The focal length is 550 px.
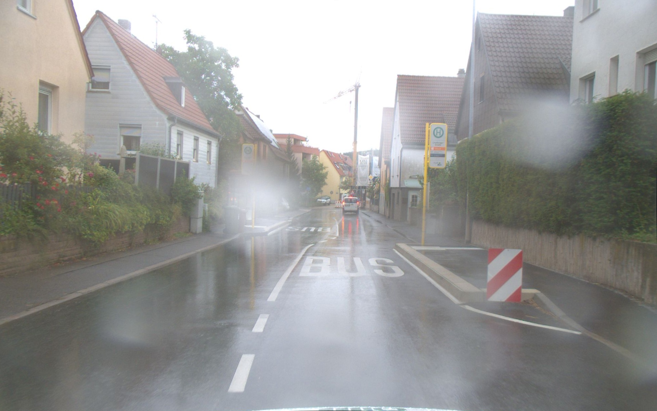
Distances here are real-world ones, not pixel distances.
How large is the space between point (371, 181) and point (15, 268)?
66.6 m

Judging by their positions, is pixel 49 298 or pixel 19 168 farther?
pixel 19 168

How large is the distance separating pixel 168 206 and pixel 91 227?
19.0 feet

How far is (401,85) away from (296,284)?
112 ft

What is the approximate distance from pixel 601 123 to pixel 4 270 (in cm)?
1038

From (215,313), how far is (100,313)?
669 cm

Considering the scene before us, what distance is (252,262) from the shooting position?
25242 mm

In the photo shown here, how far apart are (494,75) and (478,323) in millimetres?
18227

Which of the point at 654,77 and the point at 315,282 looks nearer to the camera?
the point at 315,282

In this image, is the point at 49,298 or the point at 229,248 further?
the point at 229,248

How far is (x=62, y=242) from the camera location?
11.4 meters

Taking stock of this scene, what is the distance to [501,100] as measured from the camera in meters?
23.3

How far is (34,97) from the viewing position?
13.7m

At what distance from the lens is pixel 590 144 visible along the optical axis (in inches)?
381

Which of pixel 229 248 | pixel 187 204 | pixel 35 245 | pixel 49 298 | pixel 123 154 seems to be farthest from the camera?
pixel 123 154

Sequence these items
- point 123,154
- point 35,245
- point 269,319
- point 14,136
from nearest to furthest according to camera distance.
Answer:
point 269,319 → point 35,245 → point 14,136 → point 123,154

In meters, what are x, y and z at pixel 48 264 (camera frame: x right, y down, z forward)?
(-5.43, 1.14, 10.52)

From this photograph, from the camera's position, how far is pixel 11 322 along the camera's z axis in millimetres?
6717

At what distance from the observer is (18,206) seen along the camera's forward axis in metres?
10.0

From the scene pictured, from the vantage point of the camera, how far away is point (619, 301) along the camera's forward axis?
7795 mm

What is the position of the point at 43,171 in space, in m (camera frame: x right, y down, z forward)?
(-5.82, -0.58, 11.08)

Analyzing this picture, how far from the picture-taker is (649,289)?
314 inches

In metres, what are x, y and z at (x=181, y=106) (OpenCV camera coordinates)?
(-8.03, -4.79, 29.10)
